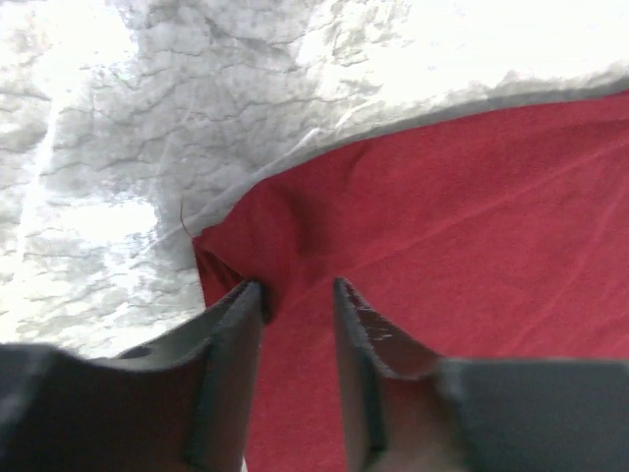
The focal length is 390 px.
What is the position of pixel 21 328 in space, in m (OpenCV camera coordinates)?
(-0.116, 0.036, 0.151)

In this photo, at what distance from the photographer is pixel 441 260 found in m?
0.197

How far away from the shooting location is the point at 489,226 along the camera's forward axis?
197 mm

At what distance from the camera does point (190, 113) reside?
5.35 inches

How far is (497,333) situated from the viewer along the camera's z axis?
0.786 ft

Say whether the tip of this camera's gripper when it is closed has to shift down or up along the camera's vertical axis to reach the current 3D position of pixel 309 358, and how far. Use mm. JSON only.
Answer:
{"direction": "down", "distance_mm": 45}

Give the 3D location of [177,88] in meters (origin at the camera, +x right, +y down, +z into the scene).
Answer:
(-0.047, -0.051, 0.132)

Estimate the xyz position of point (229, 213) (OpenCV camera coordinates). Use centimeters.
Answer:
(-3.4, -1.0, 15.5)

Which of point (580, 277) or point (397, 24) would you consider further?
point (580, 277)

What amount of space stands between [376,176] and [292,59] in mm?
56

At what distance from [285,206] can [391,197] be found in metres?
0.047

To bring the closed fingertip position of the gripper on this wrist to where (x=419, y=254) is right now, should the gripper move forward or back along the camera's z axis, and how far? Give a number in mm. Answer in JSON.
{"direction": "forward", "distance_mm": 42}

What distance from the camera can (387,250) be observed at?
17.8 centimetres

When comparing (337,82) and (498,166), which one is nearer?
(337,82)

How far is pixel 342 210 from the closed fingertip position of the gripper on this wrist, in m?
0.036

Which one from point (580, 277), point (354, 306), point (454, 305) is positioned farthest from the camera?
point (580, 277)

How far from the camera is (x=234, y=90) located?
13.7 centimetres

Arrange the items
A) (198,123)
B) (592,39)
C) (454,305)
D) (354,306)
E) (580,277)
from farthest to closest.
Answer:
(580,277) → (454,305) → (592,39) → (198,123) → (354,306)

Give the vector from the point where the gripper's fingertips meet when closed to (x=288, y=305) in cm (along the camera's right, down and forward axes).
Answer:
(-0.5, 1.3, 2.8)

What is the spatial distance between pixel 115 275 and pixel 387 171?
0.387 feet

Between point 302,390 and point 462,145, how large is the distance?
0.150 meters

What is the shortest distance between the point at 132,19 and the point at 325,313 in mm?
142

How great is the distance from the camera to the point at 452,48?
0.154 m

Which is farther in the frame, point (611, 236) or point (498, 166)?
point (611, 236)

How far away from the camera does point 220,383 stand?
0.084 metres

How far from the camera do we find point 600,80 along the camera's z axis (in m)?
0.183

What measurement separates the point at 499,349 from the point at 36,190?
26.1 centimetres
